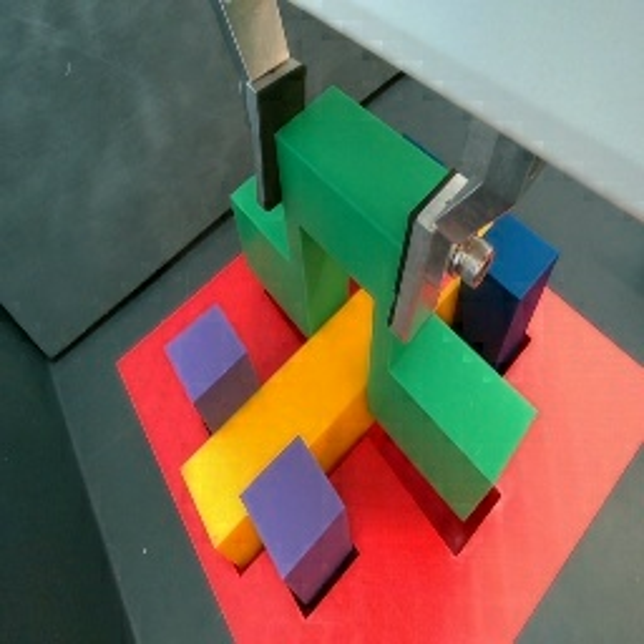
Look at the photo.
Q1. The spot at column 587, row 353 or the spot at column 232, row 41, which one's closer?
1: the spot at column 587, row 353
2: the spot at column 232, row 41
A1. 2

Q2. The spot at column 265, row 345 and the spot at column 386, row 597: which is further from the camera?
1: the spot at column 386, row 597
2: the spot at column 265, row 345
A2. 2

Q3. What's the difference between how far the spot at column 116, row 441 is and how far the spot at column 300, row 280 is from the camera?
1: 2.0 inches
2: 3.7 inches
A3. 2

